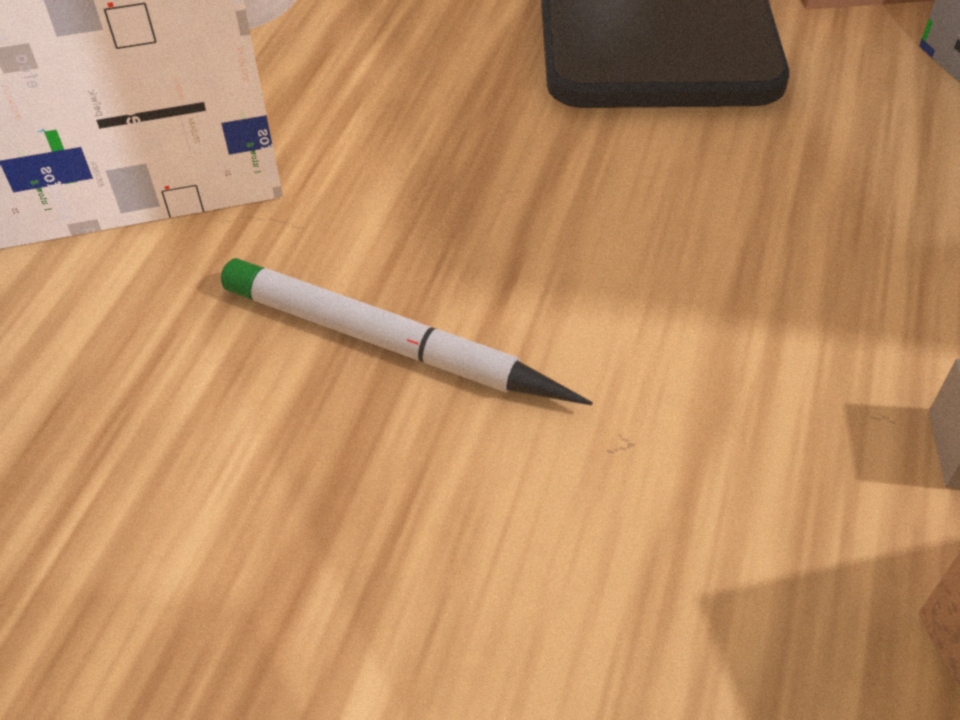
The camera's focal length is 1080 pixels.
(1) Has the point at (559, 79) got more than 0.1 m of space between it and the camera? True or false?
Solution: True
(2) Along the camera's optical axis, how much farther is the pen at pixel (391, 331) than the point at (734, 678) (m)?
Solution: Approx. 0.044 m
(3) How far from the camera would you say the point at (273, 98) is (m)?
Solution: Approx. 0.310 m
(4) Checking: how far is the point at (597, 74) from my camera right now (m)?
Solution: Approx. 0.302 m
